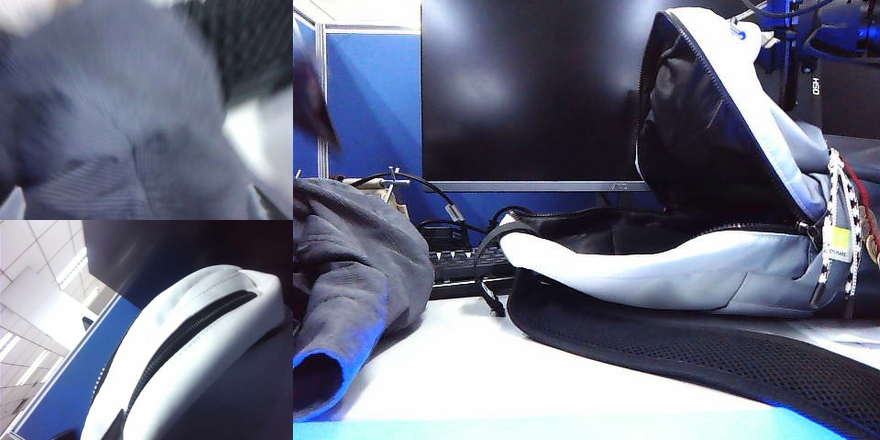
* **the ribbed gray clothes at (124, 128) distance from fingertips:** 4 centimetres.
